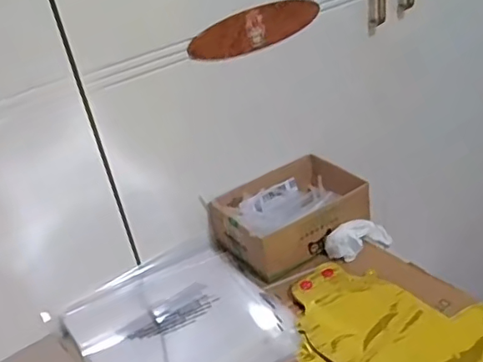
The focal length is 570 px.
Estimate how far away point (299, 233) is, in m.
0.743
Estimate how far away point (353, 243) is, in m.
0.739
